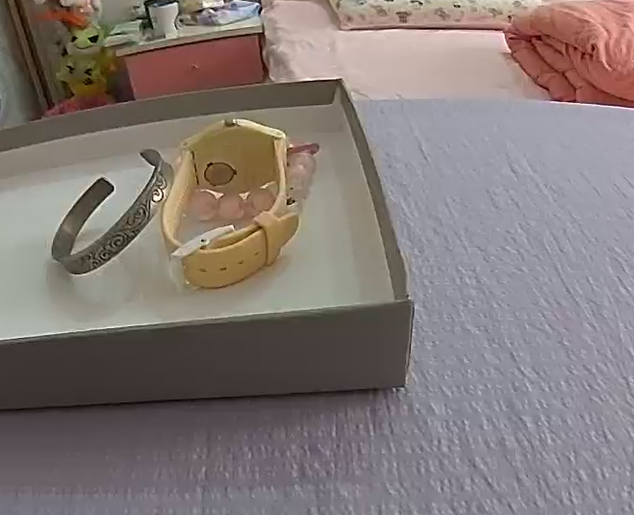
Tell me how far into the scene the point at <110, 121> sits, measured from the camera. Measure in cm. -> 34.0
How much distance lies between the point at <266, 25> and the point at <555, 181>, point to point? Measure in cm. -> 170.5
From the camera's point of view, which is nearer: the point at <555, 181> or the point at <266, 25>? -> point at <555, 181>
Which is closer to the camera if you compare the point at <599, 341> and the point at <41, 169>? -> point at <599, 341>
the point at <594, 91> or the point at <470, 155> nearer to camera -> point at <470, 155>
